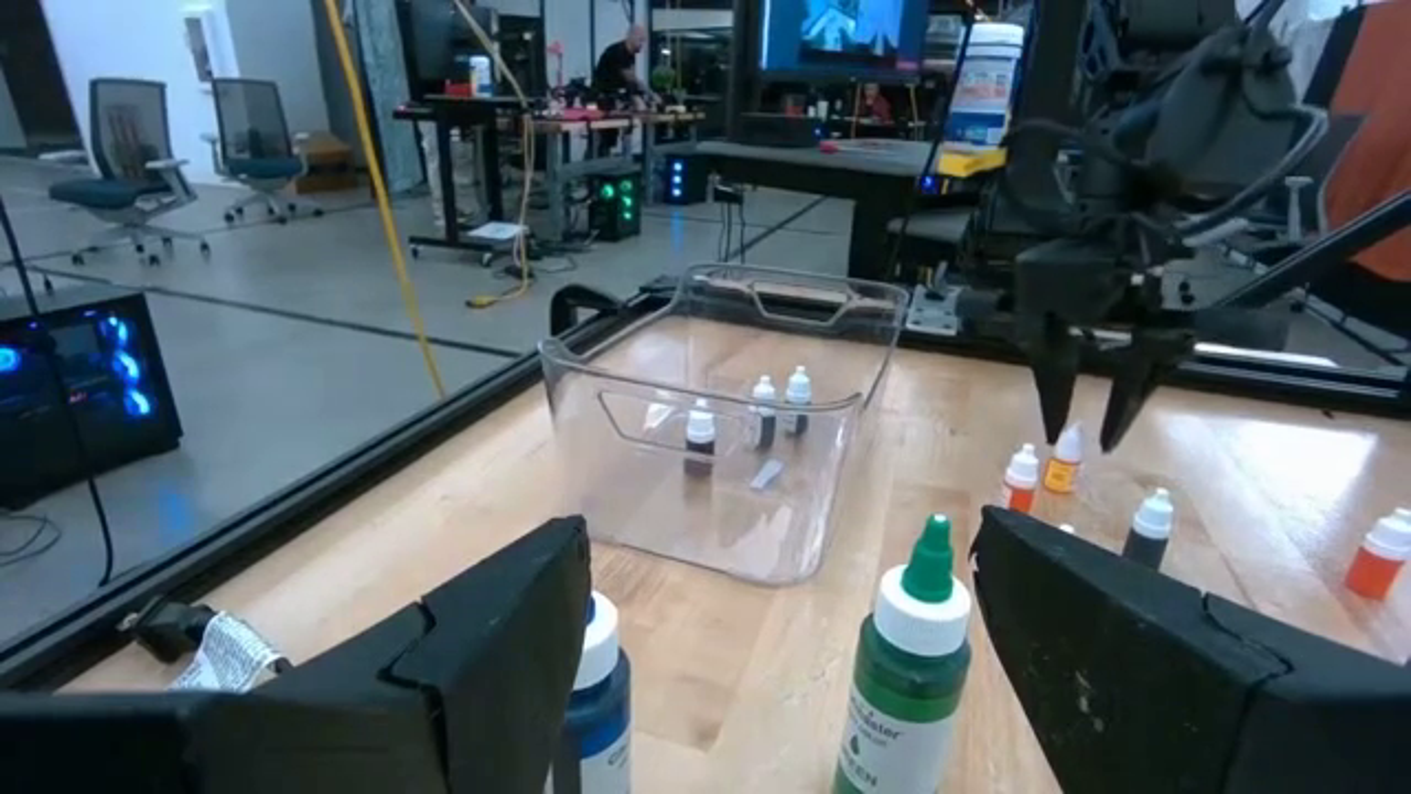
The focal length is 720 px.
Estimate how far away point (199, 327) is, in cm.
292.9
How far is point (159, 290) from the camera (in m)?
3.234
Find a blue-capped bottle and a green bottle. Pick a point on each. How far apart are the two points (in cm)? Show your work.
Blue-capped bottle: pixel (589, 717), depth ≈ 20.4 cm
Green bottle: pixel (913, 649), depth ≈ 21.0 cm
Gap in the image plane ≈ 9.6 cm
Depth gap = 21.0 − 20.4 = 0.6 cm
Distance = √(gap in the image plane² + depth gap²) = √(9.6² + 0.6²) = 9.6 cm
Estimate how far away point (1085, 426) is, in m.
0.581
